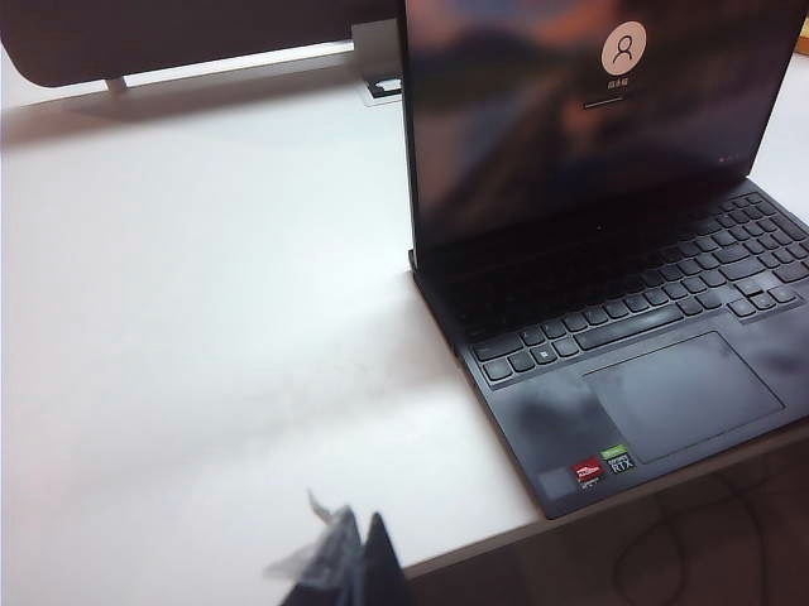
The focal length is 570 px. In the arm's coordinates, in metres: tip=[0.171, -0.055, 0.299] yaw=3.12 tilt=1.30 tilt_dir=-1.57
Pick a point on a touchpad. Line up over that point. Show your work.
Touchpad: at (675, 397)
Spot straight below the gripper: below the picture
Error right in the picture: about 0.181 m
Error up in the picture: about 0.211 m
Picture right, in the arm's axes = (cos(yaw), sin(yaw)) = (cos(3.12), sin(3.12)) = (-1.000, 0.022)
Picture up, in the arm's axes = (-sin(yaw), cos(yaw)) = (-0.022, -1.000)
Move = error right * picture right + error up * picture up = 0.181 * (-1.000, 0.022) + 0.211 * (-0.022, -1.000) = (-0.186, -0.207) m
Target = tip + move = (0.171, -0.055) + (-0.186, -0.207) = (-0.015, -0.262) m
Length of the move = sqrt((-0.186)^2 + (-0.207)^2) = 0.278 m
Lined up already (within 0.02 m)? 0.278 >= 0.02, so no
